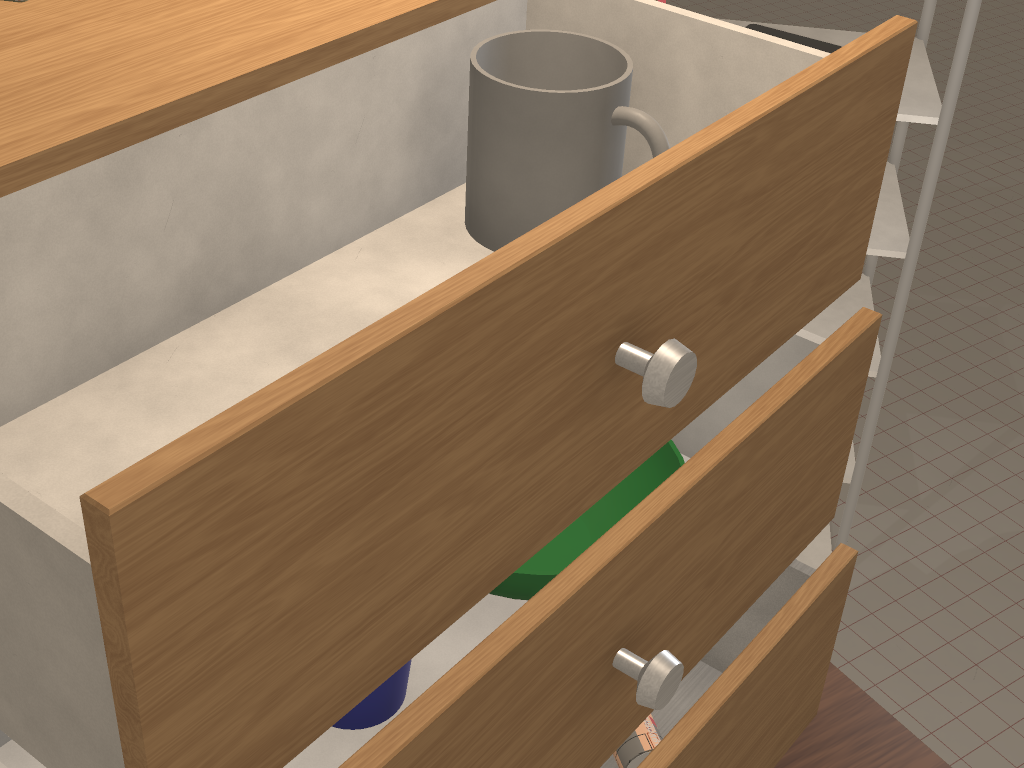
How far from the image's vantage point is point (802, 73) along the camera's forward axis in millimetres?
620

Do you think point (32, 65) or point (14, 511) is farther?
point (32, 65)

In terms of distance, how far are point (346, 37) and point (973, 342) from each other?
2.581 metres

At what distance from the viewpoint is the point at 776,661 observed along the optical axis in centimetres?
80.0

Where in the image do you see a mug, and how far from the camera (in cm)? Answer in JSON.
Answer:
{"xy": [545, 130], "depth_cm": 72.0}

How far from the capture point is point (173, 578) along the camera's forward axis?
38.9 cm

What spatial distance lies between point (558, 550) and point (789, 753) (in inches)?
9.69

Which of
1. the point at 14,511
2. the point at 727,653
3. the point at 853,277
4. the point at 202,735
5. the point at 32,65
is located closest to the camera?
the point at 14,511

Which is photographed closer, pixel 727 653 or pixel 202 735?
pixel 202 735

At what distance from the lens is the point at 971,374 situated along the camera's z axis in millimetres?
2854

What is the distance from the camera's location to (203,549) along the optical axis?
395mm

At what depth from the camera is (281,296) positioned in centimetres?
72.2

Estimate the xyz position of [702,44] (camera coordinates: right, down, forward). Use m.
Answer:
(0.103, -0.184, 0.754)

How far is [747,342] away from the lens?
2.196 feet

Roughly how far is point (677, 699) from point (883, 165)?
400 millimetres

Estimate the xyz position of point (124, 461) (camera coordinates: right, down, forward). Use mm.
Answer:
(-168, 34, 606)

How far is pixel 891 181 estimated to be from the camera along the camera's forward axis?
2152 mm

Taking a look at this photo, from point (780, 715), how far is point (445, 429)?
46.6 cm
